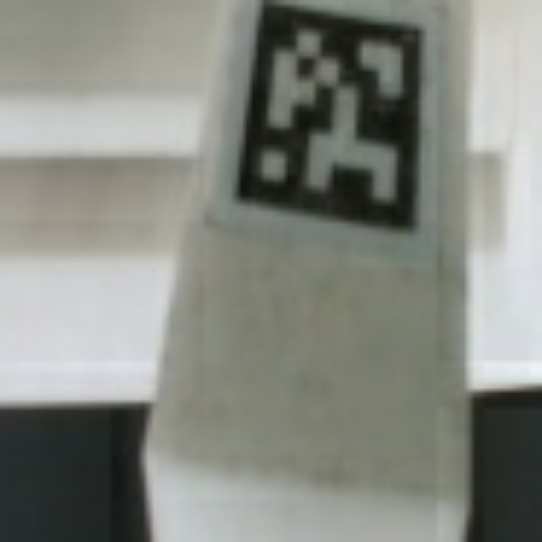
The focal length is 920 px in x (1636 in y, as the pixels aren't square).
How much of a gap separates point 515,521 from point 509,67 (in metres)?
0.099

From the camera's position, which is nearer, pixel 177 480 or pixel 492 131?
pixel 177 480

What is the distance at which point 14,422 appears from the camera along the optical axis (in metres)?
0.233

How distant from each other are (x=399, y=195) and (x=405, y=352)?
0.013 m

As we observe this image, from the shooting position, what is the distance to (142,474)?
0.773 ft

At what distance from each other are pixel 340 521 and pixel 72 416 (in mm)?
153

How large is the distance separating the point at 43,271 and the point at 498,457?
111 millimetres

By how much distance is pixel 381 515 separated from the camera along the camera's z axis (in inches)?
3.40

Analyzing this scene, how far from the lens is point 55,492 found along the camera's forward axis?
240 millimetres

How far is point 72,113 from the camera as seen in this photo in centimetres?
16.5

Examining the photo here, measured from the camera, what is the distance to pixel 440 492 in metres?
0.085

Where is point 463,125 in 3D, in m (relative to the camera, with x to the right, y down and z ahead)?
(0.022, -0.010, 0.106)

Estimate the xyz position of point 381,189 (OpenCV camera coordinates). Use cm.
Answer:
(1.2, -0.5, 10.2)

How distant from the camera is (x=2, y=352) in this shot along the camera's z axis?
0.609 ft

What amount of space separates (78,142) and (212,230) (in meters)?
0.072

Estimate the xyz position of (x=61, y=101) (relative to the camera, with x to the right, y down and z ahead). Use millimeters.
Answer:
(-35, -16, 164)

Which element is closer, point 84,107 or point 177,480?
point 177,480

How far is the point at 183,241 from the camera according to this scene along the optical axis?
10.0cm

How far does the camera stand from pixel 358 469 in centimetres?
8.6
